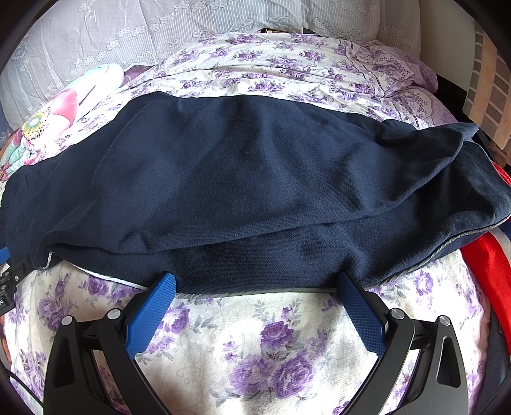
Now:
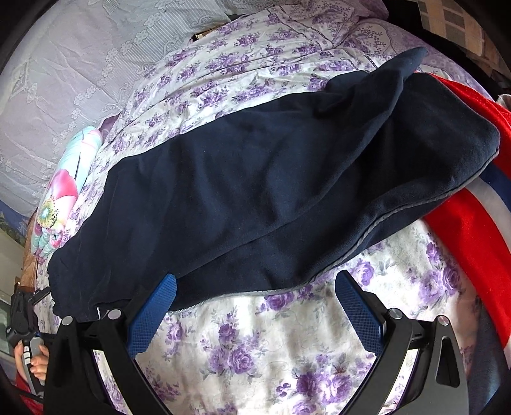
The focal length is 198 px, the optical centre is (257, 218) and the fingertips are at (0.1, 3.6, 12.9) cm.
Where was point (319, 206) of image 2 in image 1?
[391, 213]
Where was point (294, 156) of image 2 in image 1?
[369, 162]
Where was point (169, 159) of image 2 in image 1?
[219, 112]
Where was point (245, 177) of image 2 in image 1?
[321, 159]
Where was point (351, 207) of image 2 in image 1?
[416, 224]
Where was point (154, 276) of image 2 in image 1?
[165, 230]
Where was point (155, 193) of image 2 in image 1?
[189, 137]
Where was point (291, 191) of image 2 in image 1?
[369, 189]
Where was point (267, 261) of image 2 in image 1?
[344, 251]
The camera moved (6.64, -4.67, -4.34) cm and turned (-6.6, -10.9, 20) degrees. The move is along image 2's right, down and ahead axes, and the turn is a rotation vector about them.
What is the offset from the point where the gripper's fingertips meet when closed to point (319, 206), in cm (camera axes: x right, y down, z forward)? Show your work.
Match in image 1: (391, 213)
Lens distortion: too large to triangulate
Depth by eye ≈ 14.4 cm
Right of the camera ≈ 4.7 cm
Down from the camera ≈ -0.8 cm
Offset = (right, down, depth) - fingertips = (4.7, -0.8, 14.4) - (0.1, 3.6, 12.9) = (4.6, -4.4, 1.5) cm
Between the fingers? no
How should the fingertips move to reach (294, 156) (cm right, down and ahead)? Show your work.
Match in image 1: (369, 162)
Lens distortion: too large to triangulate
Depth by eye ≈ 16.3 cm
Right of the camera ≈ 3.2 cm
Down from the camera ≈ -5.3 cm
Offset = (right, down, depth) - fingertips = (3.2, -5.3, 16.3) - (0.1, 3.6, 12.9) = (3.1, -8.9, 3.4) cm
Between the fingers? no
